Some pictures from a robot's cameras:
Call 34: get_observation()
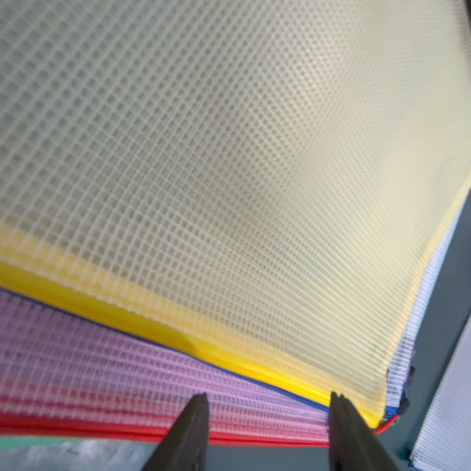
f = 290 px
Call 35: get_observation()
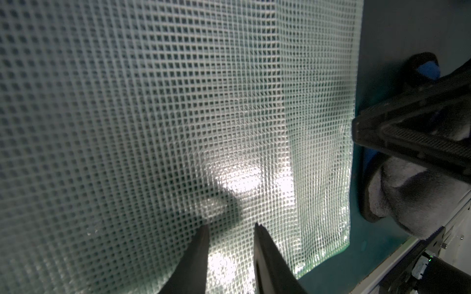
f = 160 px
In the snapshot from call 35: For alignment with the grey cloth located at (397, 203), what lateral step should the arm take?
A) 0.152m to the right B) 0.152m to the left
A
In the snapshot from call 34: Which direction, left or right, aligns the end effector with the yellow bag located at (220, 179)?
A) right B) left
B
